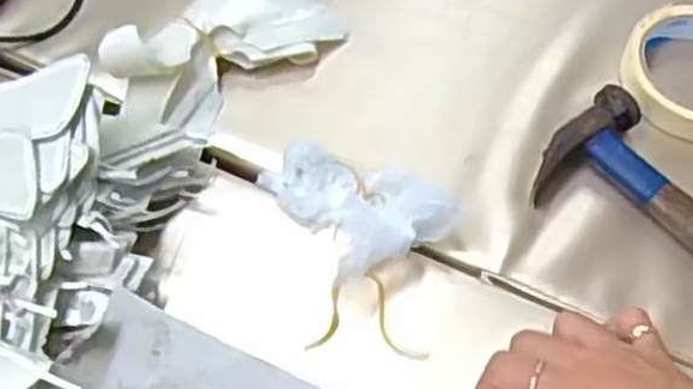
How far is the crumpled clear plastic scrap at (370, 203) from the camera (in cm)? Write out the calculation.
Edge pixels: (299, 141), (395, 258)
Physical size: about 8.5 cm
Size in pixels = sqrt((395 - 299)^2 + (258 - 141)^2) = 151 px
Focal length: about 900 px
Depth = focal length * physical size / size in pixels = 900 * 8.5 / 151 = 50.7 cm
